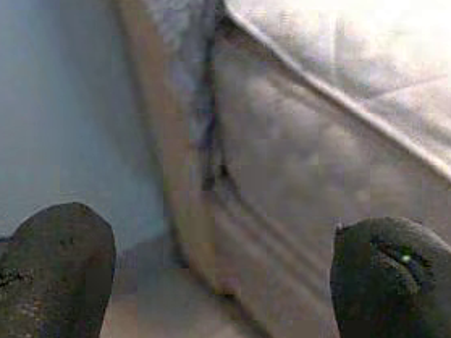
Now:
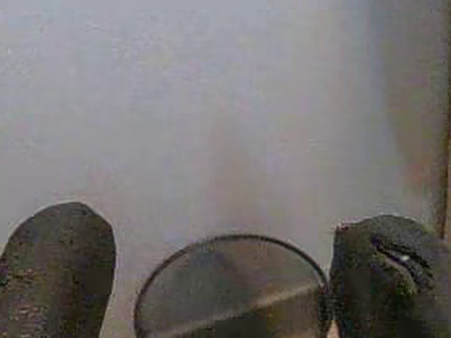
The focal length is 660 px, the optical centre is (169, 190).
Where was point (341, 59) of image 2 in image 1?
[41, 71]
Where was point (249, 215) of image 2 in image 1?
out of view
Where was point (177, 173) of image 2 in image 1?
out of view
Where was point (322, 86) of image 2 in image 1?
[29, 97]
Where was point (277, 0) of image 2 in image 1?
out of view
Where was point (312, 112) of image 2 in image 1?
[25, 121]
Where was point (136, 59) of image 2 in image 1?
out of view
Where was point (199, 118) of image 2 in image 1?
out of view
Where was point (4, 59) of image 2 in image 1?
out of view
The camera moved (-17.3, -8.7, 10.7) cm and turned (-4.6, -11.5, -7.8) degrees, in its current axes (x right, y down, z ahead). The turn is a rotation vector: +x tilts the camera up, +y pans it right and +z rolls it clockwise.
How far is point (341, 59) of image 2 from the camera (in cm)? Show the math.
Same point in image 1: (41, 71)
Lens distortion: small
Without the rotation = (41, 71) rotated by (4.6, 11.5, 7.8) degrees = (195, 10)
Disparity in x = 195 - 341 = -146 px
Pixels from centre = 195 - 169 = 26 px
Depth = (focal length * move right - pixels from centre * move ahead) / disparity = (660 * (-17.3) - 26 * 10.7) / (-146) = (-11418 - 278.2) / (-146) = -11696.2 / (-146) = 80.1 cm
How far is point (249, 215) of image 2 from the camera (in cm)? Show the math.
Same point in image 1: out of view, so can't triangulate
Depth by eye ~ 87.6 cm
